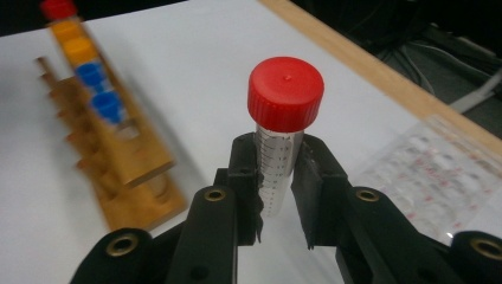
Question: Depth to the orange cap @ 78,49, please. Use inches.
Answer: 7.6in

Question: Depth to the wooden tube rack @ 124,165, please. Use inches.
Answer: 7.1in

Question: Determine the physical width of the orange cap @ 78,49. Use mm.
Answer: 21mm

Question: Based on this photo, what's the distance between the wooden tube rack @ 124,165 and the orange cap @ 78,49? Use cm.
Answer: 9.8cm

